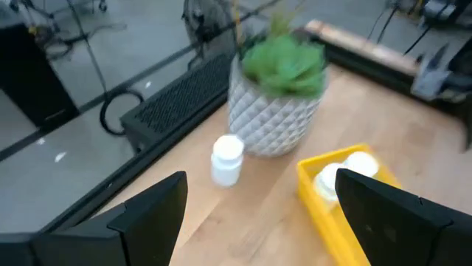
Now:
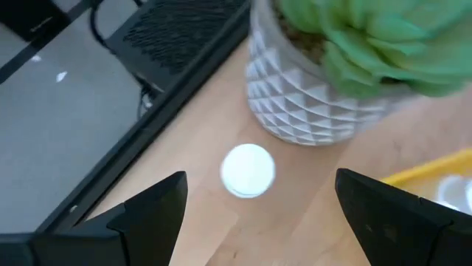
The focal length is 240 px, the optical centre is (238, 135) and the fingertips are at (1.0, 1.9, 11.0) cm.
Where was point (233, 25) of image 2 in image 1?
[215, 97]
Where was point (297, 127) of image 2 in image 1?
[263, 140]
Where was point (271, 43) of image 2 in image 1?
[248, 87]
